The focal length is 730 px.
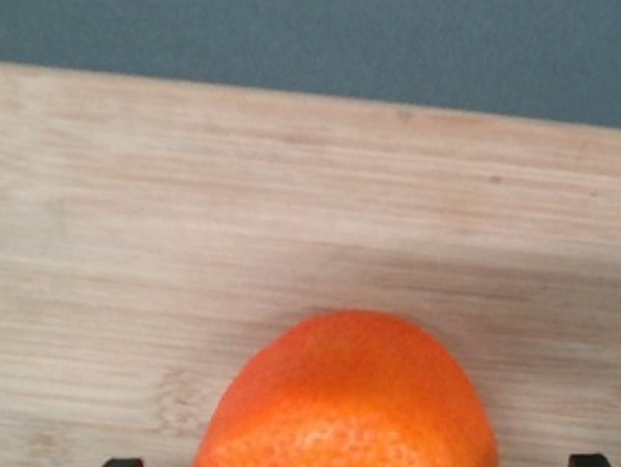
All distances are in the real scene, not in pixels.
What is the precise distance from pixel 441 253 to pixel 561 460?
64 mm

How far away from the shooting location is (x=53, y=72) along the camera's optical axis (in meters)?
0.19

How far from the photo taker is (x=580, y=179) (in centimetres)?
16.9

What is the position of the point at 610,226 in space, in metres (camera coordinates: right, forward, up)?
(0.073, 0.170, 0.002)

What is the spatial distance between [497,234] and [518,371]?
36 millimetres

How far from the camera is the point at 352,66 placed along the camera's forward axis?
18.5cm

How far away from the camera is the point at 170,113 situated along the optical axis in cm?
18.2

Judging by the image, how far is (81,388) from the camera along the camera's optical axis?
20.1cm

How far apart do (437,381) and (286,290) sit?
49mm

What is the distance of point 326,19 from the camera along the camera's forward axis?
0.18 meters

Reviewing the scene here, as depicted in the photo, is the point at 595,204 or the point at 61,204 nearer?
the point at 595,204

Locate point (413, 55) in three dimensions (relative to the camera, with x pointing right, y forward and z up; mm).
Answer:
(26, 182, 45)

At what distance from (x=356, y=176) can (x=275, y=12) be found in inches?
1.83

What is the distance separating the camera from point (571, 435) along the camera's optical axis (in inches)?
7.20

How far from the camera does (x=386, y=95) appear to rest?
185 mm

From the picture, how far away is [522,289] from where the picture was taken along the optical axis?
17.7 centimetres

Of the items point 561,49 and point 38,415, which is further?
point 38,415

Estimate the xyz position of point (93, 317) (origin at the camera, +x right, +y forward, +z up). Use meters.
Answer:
(-0.055, 0.196, -0.021)

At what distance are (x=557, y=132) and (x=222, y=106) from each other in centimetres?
8.1
